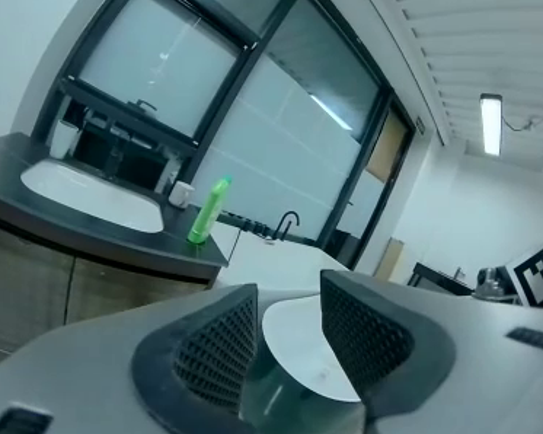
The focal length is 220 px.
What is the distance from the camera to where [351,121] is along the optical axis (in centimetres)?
204.3

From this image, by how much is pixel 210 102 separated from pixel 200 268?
1.129 m

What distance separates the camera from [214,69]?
119.8 centimetres

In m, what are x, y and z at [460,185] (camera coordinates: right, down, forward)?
(2.868, -0.350, 2.655)

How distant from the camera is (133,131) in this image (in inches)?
44.96

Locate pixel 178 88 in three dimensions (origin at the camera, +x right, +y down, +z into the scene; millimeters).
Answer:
(-593, -765, 1152)

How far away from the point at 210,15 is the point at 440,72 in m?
2.396

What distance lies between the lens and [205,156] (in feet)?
4.789

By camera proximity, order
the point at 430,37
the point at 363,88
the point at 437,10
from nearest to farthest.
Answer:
the point at 437,10, the point at 430,37, the point at 363,88

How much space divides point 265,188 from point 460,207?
296.6 centimetres

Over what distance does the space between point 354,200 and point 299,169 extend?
1.001 metres

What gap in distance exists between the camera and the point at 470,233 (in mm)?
2489

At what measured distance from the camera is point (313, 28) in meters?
1.403

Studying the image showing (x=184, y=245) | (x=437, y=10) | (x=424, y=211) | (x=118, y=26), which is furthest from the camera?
(x=424, y=211)

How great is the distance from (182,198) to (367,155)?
2.104m

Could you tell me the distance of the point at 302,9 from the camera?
128.0cm

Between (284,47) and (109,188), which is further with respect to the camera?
(284,47)

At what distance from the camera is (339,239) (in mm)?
2741

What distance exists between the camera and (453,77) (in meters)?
1.620

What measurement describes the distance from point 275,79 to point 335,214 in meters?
1.549

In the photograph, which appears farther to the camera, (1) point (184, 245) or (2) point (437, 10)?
(2) point (437, 10)

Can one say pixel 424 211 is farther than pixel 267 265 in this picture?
Yes

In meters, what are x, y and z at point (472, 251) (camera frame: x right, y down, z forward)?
(2.785, 0.625, 2.450)
